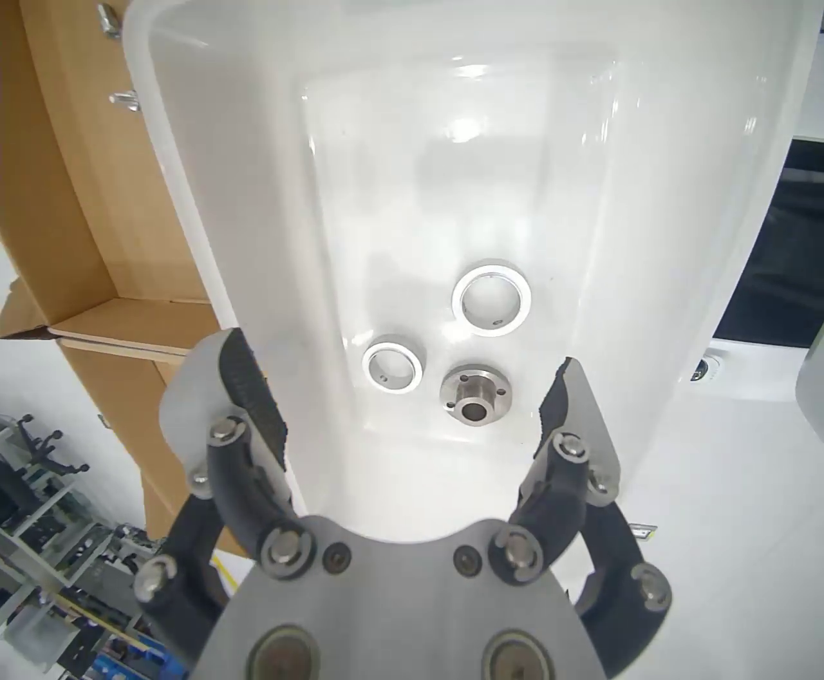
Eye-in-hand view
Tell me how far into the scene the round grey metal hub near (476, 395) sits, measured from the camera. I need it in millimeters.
226
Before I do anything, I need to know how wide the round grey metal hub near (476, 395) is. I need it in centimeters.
5.5
